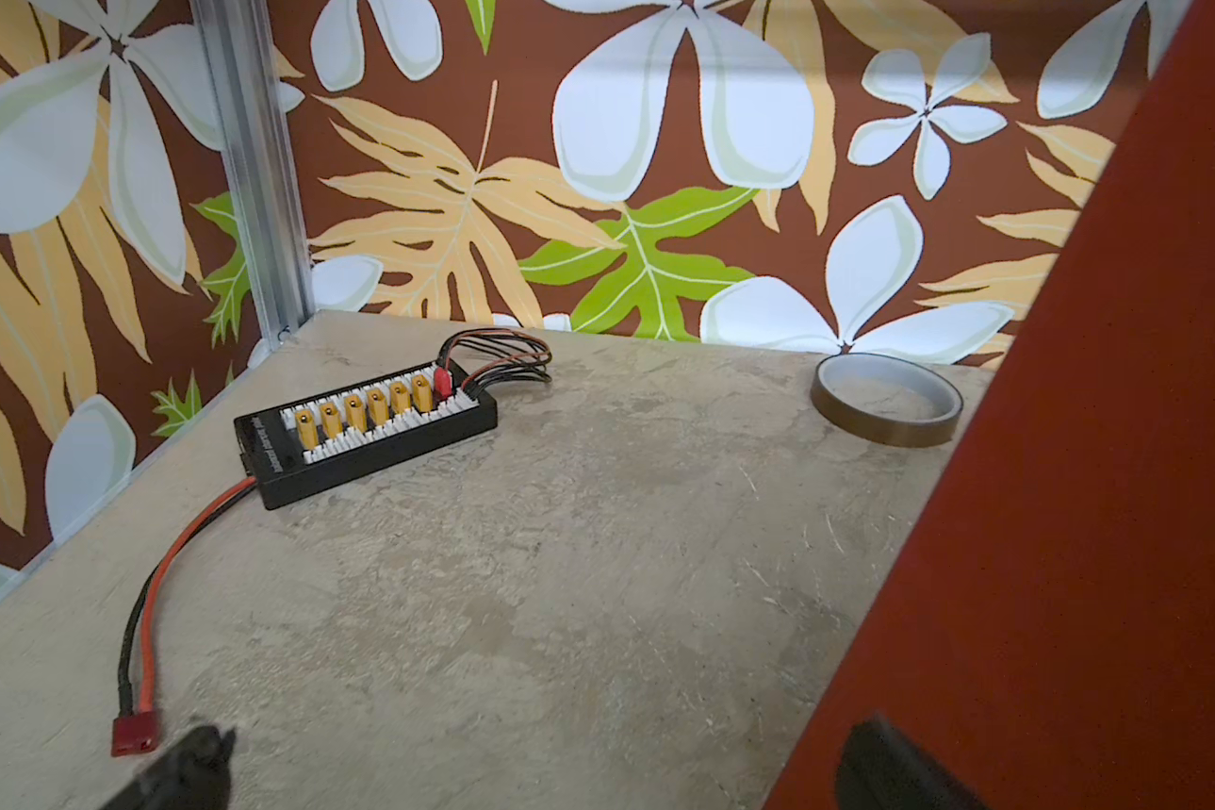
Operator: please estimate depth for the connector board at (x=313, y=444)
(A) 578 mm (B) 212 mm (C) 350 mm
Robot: C
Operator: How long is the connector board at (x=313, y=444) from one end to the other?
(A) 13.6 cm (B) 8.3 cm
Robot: A
